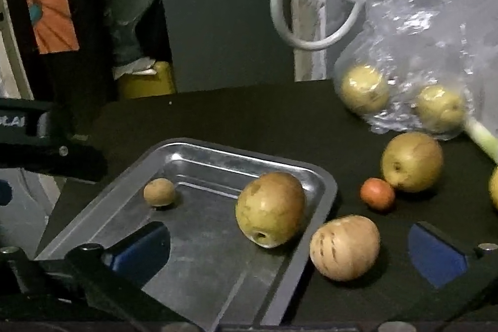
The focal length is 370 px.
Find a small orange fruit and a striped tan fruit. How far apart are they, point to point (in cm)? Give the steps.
Small orange fruit: at (378, 194), depth ~ 30.2 cm
Striped tan fruit: at (345, 247), depth ~ 23.0 cm
Difference across the image ~ 4.4 cm
Depth difference = 30.2 - 23.0 = 7.2 cm
Distance = sqrt(difference across the image**2 + depth difference**2) = sqrt(4.4**2 + 7.2**2) = 8.4 cm
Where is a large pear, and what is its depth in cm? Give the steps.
Position in the image: (270, 208)
Edges: (241, 230), (304, 189)
Span in the image = sqrt((304 - 241)**2 + (230 - 189)**2) = 75 px
Actual span ~ 5.6 cm
Depth = focal length * actual span / span in the image = 370 * 5.6 / 75 = 27.6 cm
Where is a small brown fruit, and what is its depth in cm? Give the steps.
Position in the image: (160, 192)
Edges: (154, 179), (165, 208)
Span in the image = sqrt((165 - 154)**2 + (208 - 179)**2) = 31 px
Actual span ~ 2.7 cm
Depth = focal length * actual span / span in the image = 370 * 2.7 / 31 = 32.2 cm
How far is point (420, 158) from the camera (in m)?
0.303
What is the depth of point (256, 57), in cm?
118.0
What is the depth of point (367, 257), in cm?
23.4
